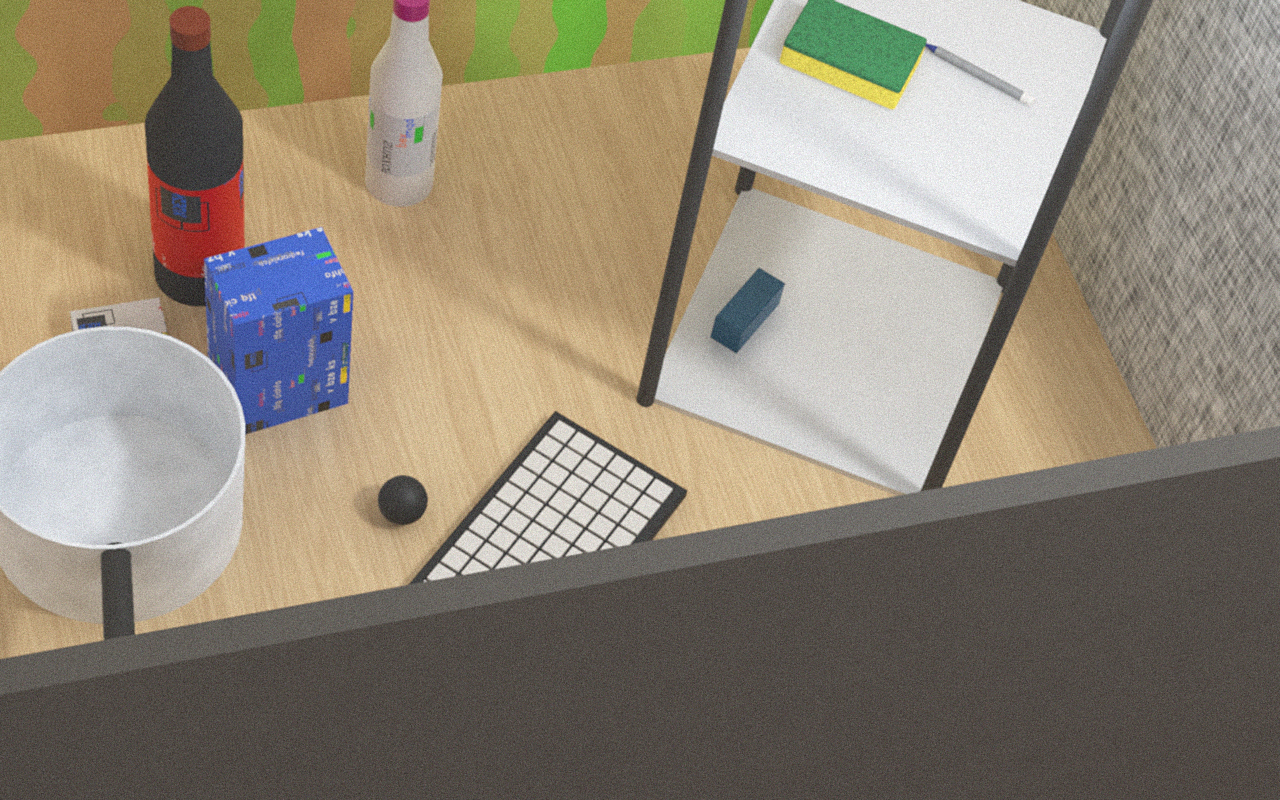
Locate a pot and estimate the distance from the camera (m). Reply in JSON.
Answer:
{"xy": [118, 475], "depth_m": 1.832}

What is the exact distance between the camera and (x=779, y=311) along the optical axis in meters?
2.011

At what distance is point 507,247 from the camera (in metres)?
2.021

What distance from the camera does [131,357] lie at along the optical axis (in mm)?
1805

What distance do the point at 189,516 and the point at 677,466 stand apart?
39.8cm

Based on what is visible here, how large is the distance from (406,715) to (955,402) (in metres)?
0.818

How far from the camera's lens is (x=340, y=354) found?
184.2 cm

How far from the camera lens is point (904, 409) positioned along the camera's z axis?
1967 mm

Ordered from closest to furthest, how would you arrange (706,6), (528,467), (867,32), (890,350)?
1. (867,32)
2. (528,467)
3. (890,350)
4. (706,6)

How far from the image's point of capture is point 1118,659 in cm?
151.1

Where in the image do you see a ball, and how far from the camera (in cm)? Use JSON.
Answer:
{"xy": [402, 500], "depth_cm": 181.4}

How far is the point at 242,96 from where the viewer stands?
237.2 centimetres

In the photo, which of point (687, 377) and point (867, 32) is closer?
point (867, 32)

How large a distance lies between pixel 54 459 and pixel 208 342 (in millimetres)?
152

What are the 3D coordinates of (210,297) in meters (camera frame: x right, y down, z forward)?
(-0.335, -0.080, 1.803)

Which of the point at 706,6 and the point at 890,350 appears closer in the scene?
the point at 890,350

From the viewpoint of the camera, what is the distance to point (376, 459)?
1.877 metres

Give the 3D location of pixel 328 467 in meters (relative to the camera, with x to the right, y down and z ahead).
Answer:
(-0.251, 0.054, 1.866)

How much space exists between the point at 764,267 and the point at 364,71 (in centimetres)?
57.7
